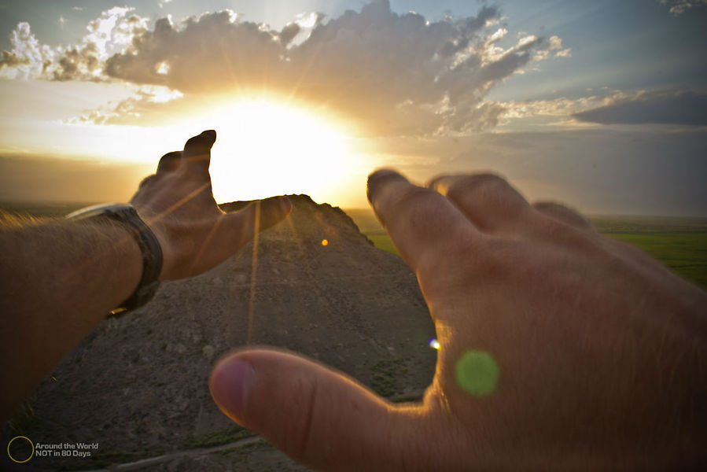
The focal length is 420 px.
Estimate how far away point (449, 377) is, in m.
0.12
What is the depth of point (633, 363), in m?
0.11
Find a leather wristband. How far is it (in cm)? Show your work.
Location: (141, 241)
Edge pixels: (112, 204), (152, 298)
Size in pixels = √((152 − 112)² + (298 − 204)²) = 102 px
Actual size ≈ 5.8 cm
Depth = focal length × actual size / size in pixels = 420 × 5.8 / 102 = 23.9 cm
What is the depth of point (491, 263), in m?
0.13
